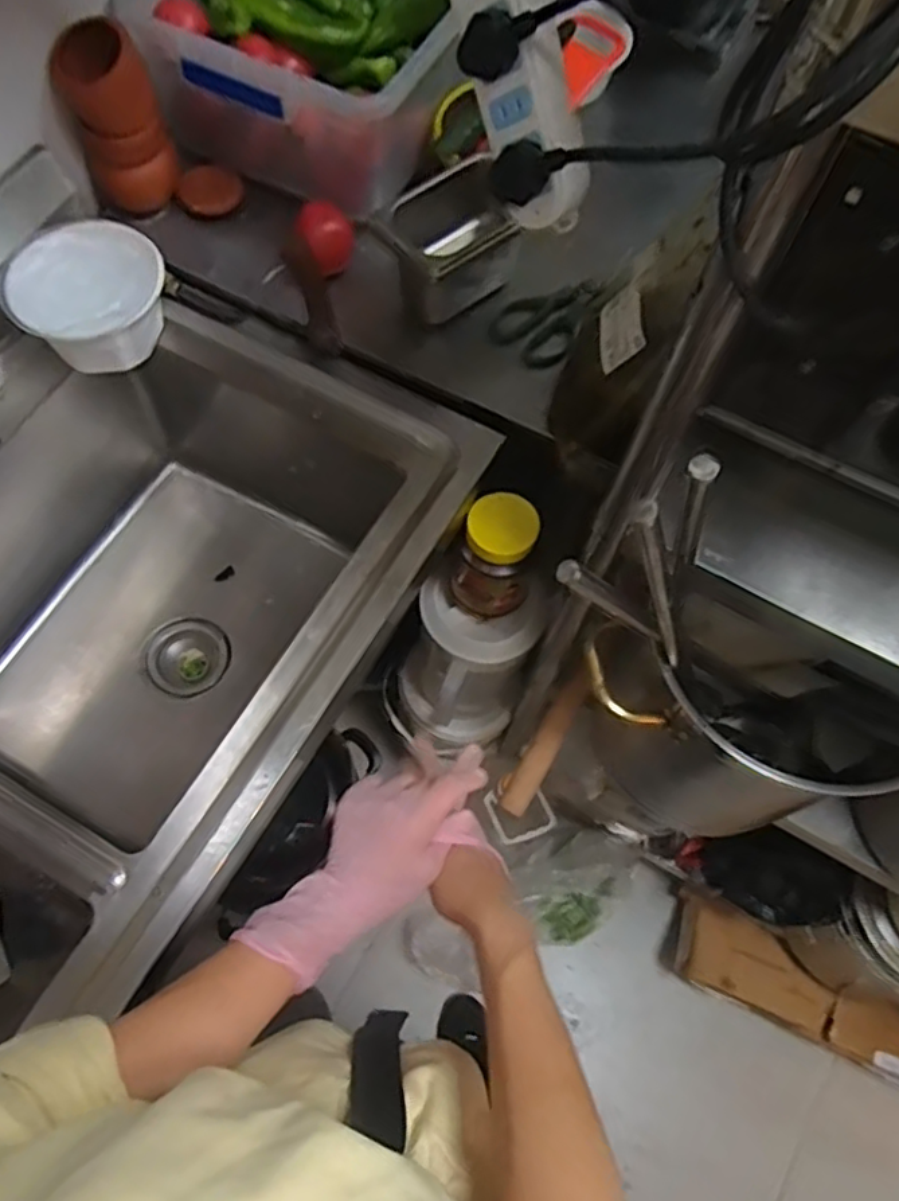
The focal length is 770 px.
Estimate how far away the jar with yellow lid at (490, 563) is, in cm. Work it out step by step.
Opposite edges: (511, 492), (480, 619)
Actual span ~ 14.8 cm
Span in pixels = sqrt((511 - 480)**2 + (619 - 492)**2) = 131 px
Distance = focal length * actual span / span in pixels = 770 * 14.8 / 131 = 87.0 cm
